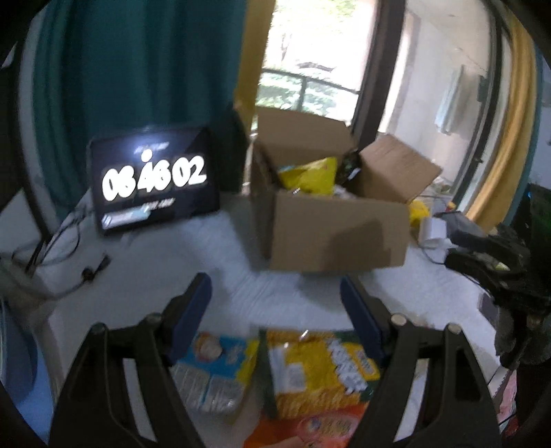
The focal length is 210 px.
From where this photo was taken, how far away is point (208, 141) in m?
=> 0.37 meters.
how far between point (137, 181) and point (359, 224)
Answer in m.
=> 0.37 meters.
dist the blue-yellow packet at pixel (212, 364) to point (408, 71) in m? It may not be in the frame, in which case answer 'can't see it'.
=> 2.63 meters.
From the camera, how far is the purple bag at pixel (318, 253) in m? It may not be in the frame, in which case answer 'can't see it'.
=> can't see it
How far into the scene is the teal curtain at pixel (138, 68), counting from the camera in m? It may not be in the frame, in which case answer 'can't see it'.
=> 0.23 meters.
Who's closer to the camera, the yellow-green bag at pixel (319, 368) or point (236, 292)? It may not be in the frame, in which case answer 'can't see it'.
=> The yellow-green bag at pixel (319, 368).
